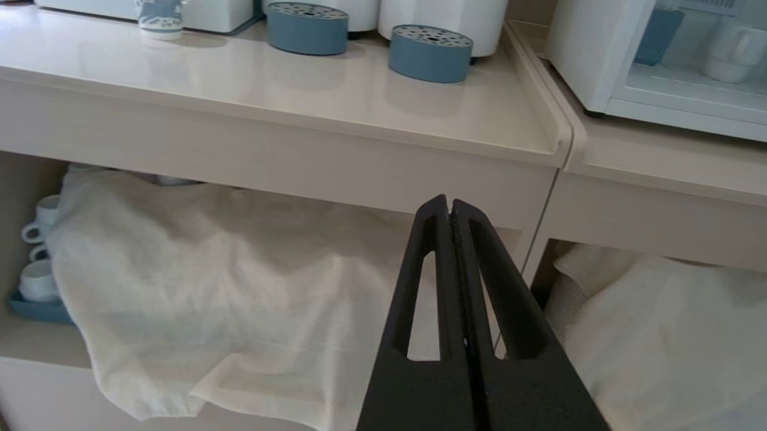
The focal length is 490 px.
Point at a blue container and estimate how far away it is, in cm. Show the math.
Pixel: (306, 25)
Endpoints: (267, 27), (347, 30)
Span in pixels = √((347 − 267)² + (30 − 27)²) = 80 px
Physical span ≈ 11.3 cm
Depth = focal length × physical span ÷ span in pixels = 490 × 11.3 ÷ 80 = 69.2 cm
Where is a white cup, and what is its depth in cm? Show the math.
Pixel: (39, 285)
Endpoints: (31, 263), (41, 301)
Span in pixels = √((41 − 31)² + (301 − 263)²) = 39 px
Physical span ≈ 7.0 cm
Depth = focal length × physical span ÷ span in pixels = 490 × 7.0 ÷ 39 = 87.9 cm
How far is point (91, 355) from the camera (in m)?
0.765
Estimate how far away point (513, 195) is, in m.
0.554
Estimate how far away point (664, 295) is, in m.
0.746
